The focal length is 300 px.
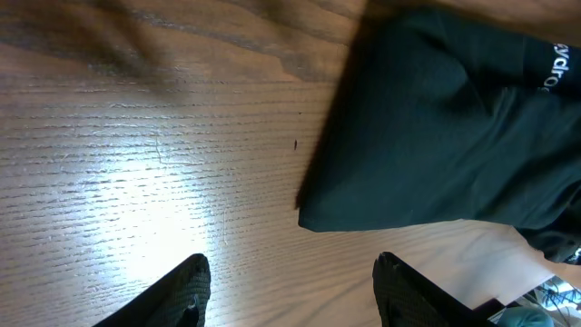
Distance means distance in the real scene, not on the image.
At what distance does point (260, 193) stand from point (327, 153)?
0.047m

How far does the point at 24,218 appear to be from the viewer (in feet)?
0.401

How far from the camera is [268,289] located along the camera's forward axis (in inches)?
8.61

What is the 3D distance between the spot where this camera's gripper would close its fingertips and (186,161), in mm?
79

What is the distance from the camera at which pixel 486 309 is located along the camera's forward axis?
1.741 feet

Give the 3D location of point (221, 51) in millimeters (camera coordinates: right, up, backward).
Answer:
(-32, 50, -130)

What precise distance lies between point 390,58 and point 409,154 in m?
0.057

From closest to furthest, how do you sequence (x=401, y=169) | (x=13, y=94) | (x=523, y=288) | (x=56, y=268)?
(x=13, y=94) → (x=56, y=268) → (x=401, y=169) → (x=523, y=288)

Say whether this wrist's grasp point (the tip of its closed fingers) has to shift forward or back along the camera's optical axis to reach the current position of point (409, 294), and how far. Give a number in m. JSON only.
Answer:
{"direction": "back", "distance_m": 0.025}

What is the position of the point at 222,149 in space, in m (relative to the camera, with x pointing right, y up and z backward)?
(-0.036, 0.008, -0.151)

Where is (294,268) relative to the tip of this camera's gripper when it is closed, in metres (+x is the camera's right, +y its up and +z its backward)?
(0.002, -0.045, -0.127)

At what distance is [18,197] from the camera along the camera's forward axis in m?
0.118

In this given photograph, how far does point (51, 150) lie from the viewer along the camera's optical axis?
11.6 cm

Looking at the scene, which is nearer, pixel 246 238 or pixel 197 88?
pixel 197 88

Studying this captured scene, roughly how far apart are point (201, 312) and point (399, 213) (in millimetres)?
158

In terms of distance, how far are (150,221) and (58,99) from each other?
0.068m

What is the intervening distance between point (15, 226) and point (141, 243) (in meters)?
0.050

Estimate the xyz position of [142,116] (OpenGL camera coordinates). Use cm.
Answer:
(-6.5, 2.0, -12.6)

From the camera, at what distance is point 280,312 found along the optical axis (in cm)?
23.9

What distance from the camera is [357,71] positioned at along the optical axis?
0.167m

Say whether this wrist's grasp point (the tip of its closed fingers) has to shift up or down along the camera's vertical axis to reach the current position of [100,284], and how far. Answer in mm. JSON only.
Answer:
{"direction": "down", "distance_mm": 29}

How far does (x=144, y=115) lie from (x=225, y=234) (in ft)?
0.275

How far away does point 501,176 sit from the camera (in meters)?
0.230

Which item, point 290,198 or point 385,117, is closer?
point 385,117

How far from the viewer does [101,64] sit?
0.365 feet

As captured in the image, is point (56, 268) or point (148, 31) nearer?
point (148, 31)

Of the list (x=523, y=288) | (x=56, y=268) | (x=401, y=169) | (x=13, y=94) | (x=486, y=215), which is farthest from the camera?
(x=523, y=288)
